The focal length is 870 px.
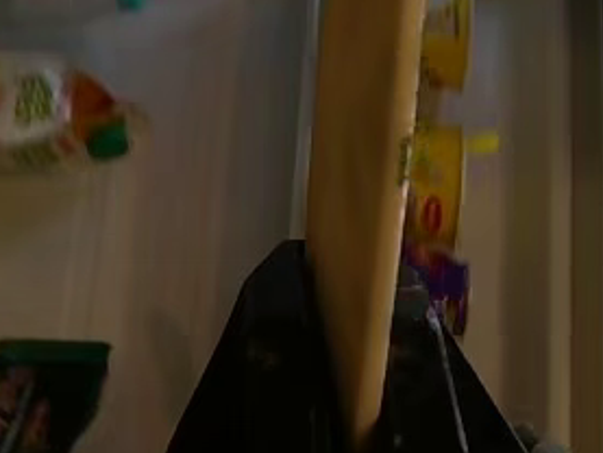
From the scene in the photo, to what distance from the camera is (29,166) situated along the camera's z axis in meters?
0.551

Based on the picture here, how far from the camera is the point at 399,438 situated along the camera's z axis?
70 millimetres

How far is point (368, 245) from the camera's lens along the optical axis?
72mm

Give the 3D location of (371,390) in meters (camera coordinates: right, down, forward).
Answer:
(0.006, 0.013, 0.072)

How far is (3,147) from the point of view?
52.3 centimetres

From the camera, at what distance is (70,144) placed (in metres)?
0.541

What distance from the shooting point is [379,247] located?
0.070m

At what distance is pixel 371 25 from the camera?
74 millimetres

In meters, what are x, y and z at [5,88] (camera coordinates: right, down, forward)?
(-0.182, -0.085, 0.522)

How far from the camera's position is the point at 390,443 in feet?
0.230

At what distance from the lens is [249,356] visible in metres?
0.077

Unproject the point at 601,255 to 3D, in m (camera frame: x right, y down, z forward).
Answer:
(0.193, 0.018, 0.570)
